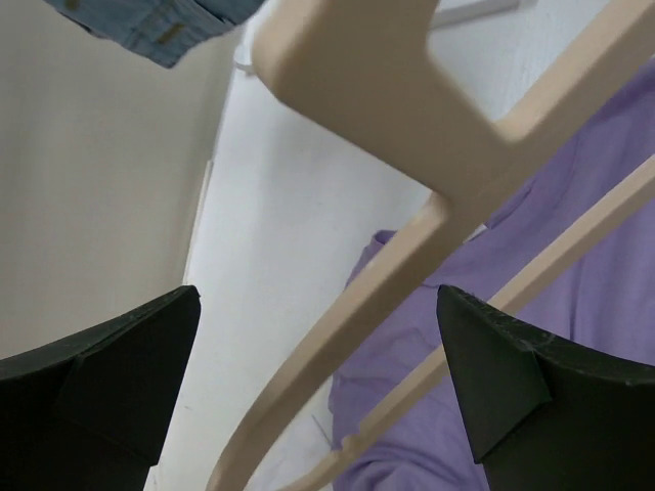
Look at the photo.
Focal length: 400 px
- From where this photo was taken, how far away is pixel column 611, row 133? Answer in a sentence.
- The camera's distance to pixel column 611, row 133 comes out to 302 millimetres.
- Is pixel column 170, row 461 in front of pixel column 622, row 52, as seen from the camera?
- no
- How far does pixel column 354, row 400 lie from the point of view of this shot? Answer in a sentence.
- Pixel column 354, row 400 sits 389 millimetres from the camera.
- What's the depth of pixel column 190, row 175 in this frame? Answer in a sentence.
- From where the picture was taken, pixel column 190, row 175 is about 611 millimetres away.
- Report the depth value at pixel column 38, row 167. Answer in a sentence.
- The depth of pixel column 38, row 167 is 452 millimetres.
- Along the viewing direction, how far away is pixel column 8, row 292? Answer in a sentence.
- Measured from the camera, pixel column 8, row 292 is 446 millimetres away.
